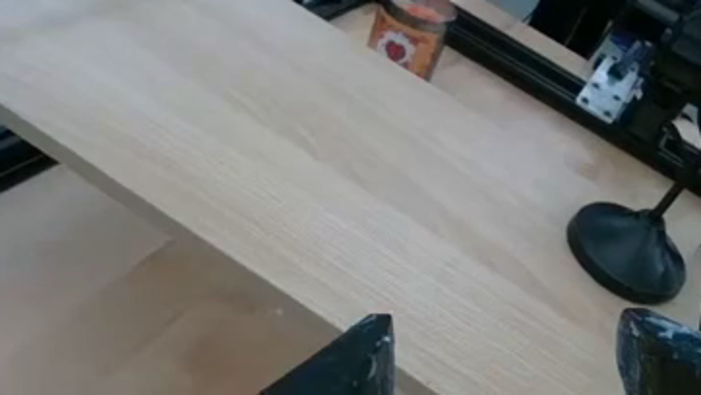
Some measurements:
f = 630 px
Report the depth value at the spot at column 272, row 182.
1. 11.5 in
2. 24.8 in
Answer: 1
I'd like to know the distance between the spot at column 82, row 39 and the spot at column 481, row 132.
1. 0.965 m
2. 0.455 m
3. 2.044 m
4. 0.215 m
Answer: 4
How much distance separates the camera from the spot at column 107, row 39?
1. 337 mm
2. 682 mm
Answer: 1
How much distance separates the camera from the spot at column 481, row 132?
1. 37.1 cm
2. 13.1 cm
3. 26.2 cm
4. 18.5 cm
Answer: 1
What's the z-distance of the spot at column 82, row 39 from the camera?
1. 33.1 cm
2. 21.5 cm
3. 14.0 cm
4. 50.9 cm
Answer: 1
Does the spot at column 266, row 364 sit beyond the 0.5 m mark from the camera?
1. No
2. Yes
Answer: 1
